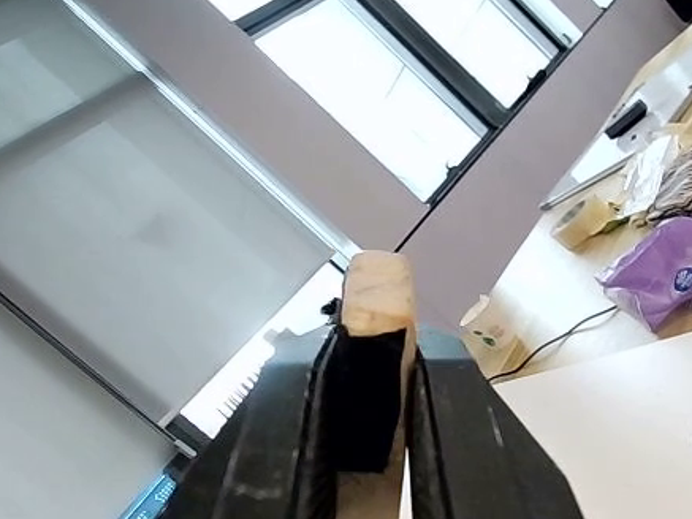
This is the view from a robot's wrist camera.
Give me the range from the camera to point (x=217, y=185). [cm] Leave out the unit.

237.8

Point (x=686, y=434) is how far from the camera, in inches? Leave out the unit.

14.3

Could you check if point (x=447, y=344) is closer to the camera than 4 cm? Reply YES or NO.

NO

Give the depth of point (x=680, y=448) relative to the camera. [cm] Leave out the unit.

35.8

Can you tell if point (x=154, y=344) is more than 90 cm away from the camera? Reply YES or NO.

YES

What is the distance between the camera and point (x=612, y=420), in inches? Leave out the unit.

17.6

